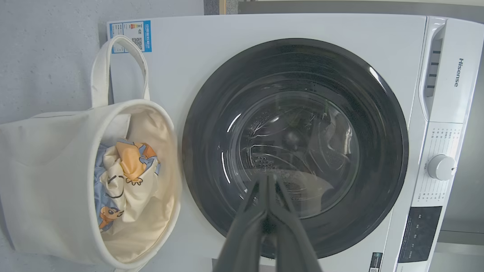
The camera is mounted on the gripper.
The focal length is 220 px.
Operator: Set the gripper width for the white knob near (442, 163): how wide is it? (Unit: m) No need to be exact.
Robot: Around 0.05 m, I'd say.
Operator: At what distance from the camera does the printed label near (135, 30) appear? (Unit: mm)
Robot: Looks like 491 mm.
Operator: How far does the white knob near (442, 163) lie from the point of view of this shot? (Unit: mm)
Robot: 467 mm or so.
